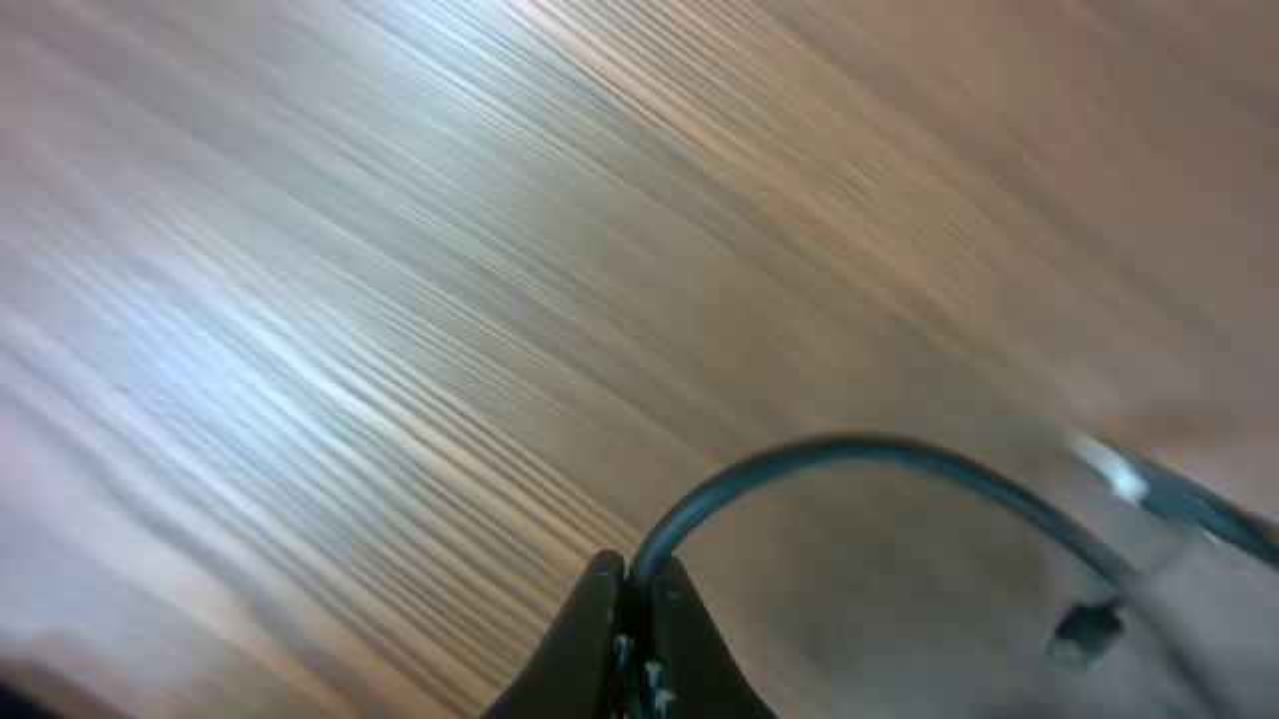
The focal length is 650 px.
Query: How far is the small plug at (x=1086, y=636) from me, looking through this camera?
Result: 10 inches.
